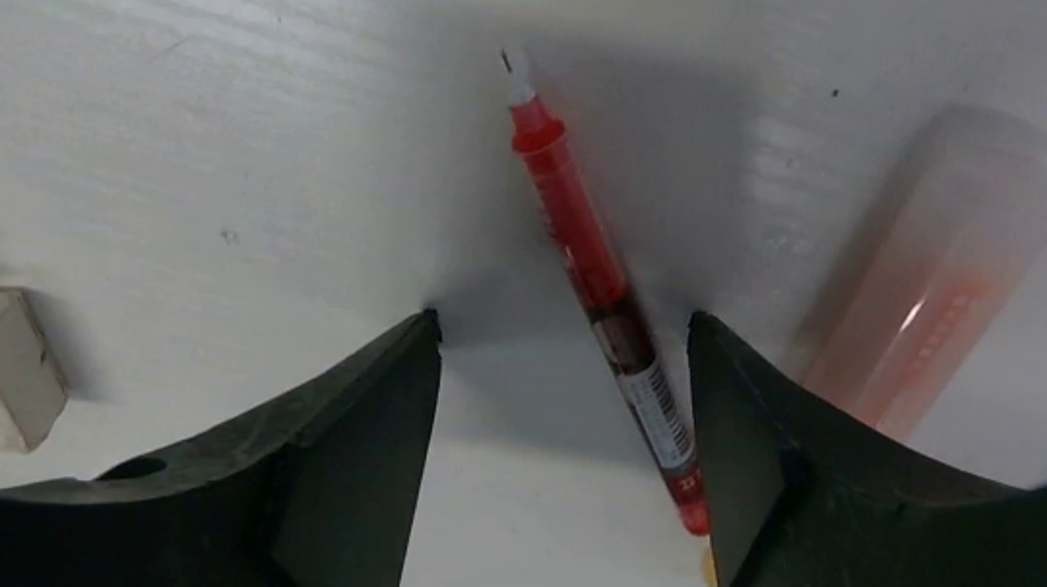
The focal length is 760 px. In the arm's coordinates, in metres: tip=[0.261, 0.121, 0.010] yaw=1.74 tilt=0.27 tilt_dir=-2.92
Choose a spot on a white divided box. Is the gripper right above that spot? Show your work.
White divided box: pixel (6, 378)
Going straight down, the gripper lands at: (560, 330)
Offset right in the picture ~ -0.103 m
Offset up in the picture ~ -0.002 m
Picture right, in the arm's axes = (cos(yaw), sin(yaw)) = (cos(1.74), sin(1.74)) = (-0.168, 0.986)
Picture up, in the arm's axes = (-sin(yaw), cos(yaw)) = (-0.986, -0.168)
Move = offset right * picture right + offset up * picture up = -0.103 * (-0.168, 0.986) + (-0.002) * (-0.986, -0.168) = (0.019, -0.101) m
Goal = tip + move = (0.261, 0.121) + (0.019, -0.101) = (0.280, 0.020) m
Distance to move = sqrt(0.019**2 + (-0.101)**2) = 0.103 m
Lined up (within 0.02 m)? 0.103 >= 0.02, so no
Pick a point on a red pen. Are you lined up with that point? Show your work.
Red pen: pixel (594, 266)
Going straight down, the gripper lands at: (560, 330)
Offset right in the picture ~ 0.007 m
Offset up in the picture ~ 0.021 m
Picture right, in the arm's axes = (cos(yaw), sin(yaw)) = (cos(1.74), sin(1.74)) = (-0.168, 0.986)
Picture up, in the arm's axes = (-sin(yaw), cos(yaw)) = (-0.986, -0.168)
Move = offset right * picture right + offset up * picture up = 0.007 * (-0.168, 0.986) + 0.021 * (-0.986, -0.168) = (-0.022, 0.003) m
Goal = tip + move = (0.261, 0.121) + (-0.022, 0.003) = (0.239, 0.124) m
Distance to move = sqrt((-0.022)**2 + 0.003**2) = 0.022 m
Lined up (within 0.02 m)? 0.022 >= 0.02, so no
